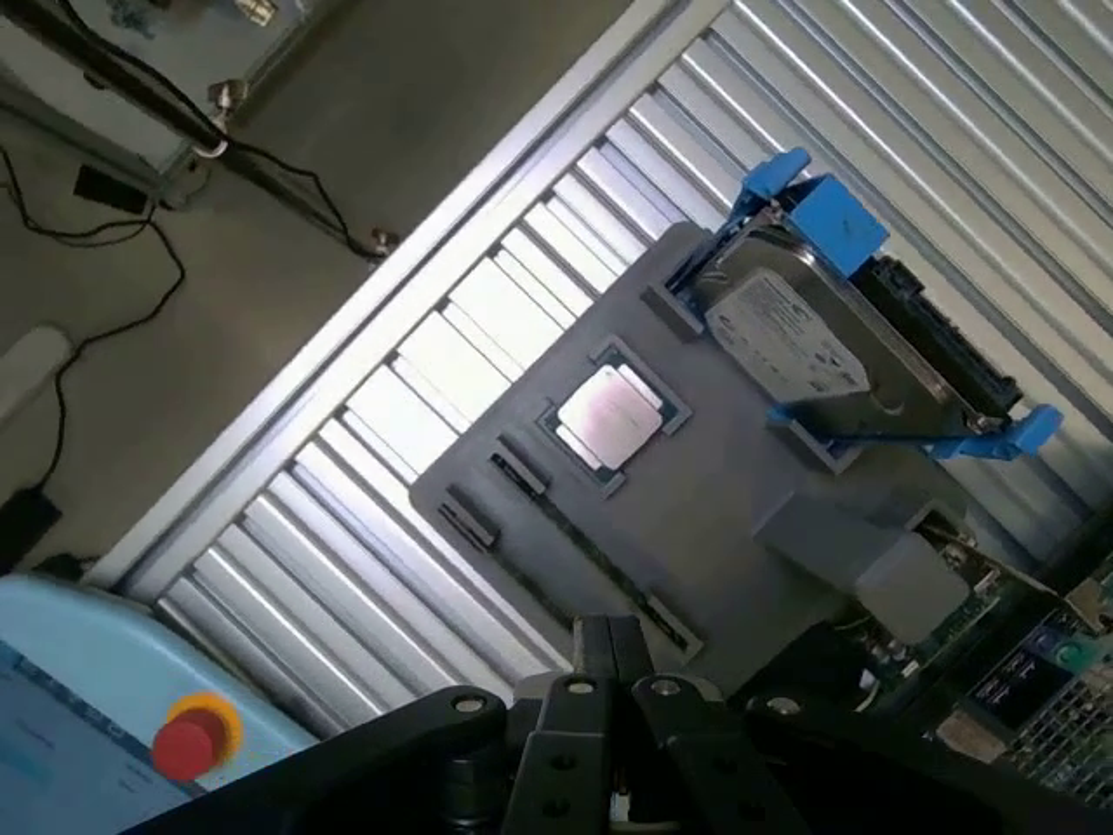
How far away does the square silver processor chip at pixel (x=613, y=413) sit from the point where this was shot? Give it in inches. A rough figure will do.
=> approximately 13 inches
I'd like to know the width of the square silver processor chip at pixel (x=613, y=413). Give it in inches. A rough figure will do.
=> approximately 2 inches
